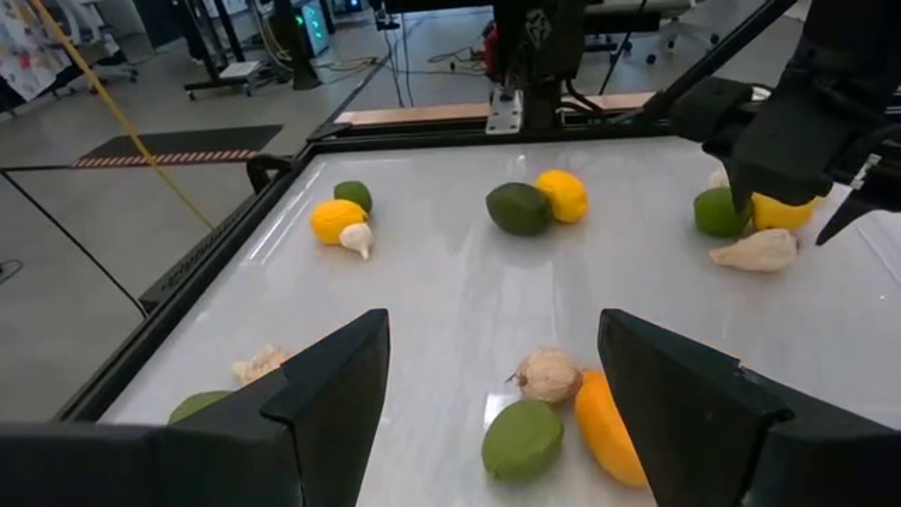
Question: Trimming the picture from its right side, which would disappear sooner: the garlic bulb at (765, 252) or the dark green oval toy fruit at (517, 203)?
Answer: The garlic bulb

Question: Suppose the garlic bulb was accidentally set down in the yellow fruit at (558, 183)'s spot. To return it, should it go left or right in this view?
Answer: Right

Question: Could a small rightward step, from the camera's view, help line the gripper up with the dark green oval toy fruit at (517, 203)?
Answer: Yes

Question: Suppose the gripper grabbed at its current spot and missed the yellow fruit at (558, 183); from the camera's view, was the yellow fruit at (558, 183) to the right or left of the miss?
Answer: Right

